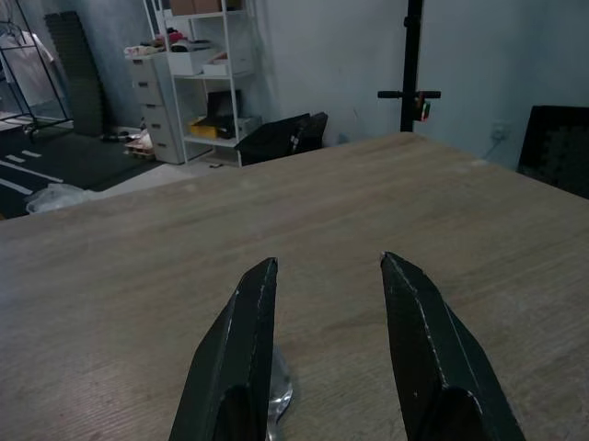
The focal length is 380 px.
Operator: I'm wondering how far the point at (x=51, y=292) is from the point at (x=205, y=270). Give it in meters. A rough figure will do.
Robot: It comes to 0.15 meters.
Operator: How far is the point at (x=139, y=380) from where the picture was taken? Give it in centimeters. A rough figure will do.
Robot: 27 centimeters from the camera.
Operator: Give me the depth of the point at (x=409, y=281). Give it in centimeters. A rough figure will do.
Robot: Maybe 9 centimeters.
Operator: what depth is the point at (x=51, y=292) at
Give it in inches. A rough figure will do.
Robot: Roughly 14 inches.
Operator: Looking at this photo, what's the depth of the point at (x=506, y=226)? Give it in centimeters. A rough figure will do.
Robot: Maybe 42 centimeters.
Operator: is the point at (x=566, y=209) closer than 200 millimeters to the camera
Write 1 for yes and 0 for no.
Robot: 0
